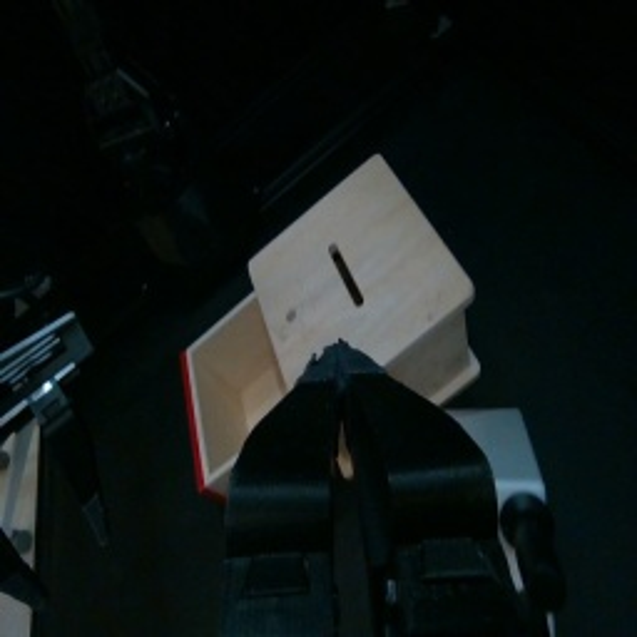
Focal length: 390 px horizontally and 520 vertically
Compare the depth of point x=471, y=150 and point x=414, y=581; which is closer to the camera?
Answer:
For point x=471, y=150 versus point x=414, y=581, closer to the camera is point x=414, y=581.
Compare the depth of point x=98, y=553 and the wooden box at x=362, y=299; which is closer to the camera?
Answer:
For point x=98, y=553 versus the wooden box at x=362, y=299, closer to the camera is the wooden box at x=362, y=299.
Compare the depth of point x=364, y=118 and point x=319, y=541; which is closer to the camera?
Answer:
For point x=364, y=118 versus point x=319, y=541, closer to the camera is point x=319, y=541.
